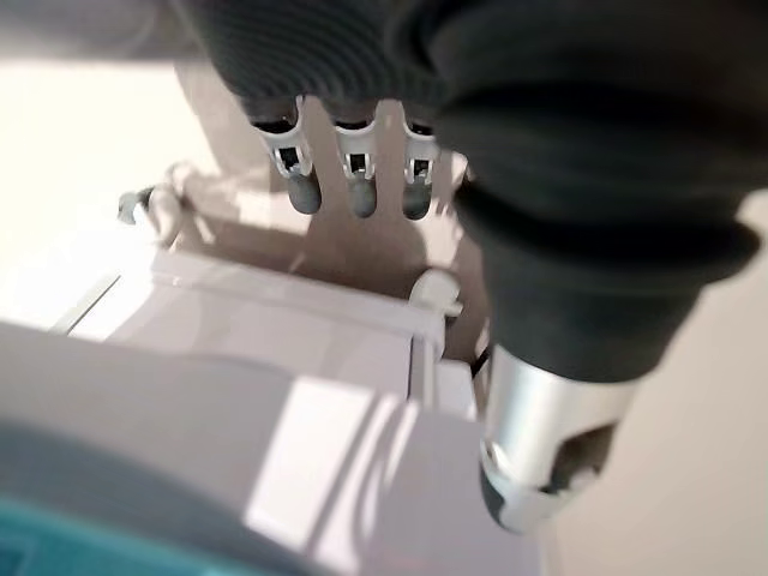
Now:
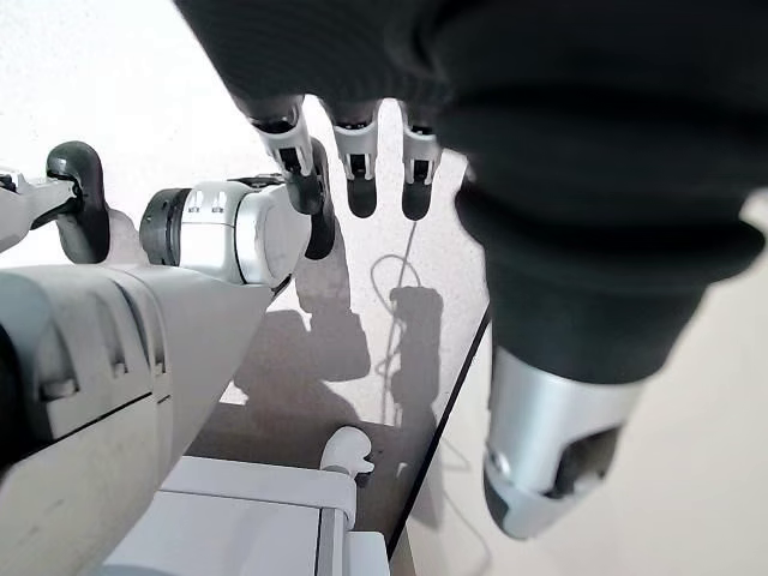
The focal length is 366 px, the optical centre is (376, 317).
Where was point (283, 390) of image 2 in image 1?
[371, 228]
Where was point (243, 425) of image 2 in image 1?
[334, 259]
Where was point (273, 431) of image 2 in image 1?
[360, 270]
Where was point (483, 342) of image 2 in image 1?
hidden
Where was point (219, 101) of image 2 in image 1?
out of view
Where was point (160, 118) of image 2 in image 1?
out of view
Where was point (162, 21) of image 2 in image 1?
out of view
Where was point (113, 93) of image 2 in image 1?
out of view
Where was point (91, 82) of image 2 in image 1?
out of view
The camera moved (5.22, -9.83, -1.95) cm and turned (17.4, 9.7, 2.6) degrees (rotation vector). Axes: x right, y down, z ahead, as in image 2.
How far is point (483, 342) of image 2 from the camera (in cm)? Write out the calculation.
In image 1: hidden, so can't triangulate
Estimated depth: about 73.3 cm
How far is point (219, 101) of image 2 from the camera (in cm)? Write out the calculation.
In image 1: out of view, so can't triangulate
Estimated depth: about 58.8 cm
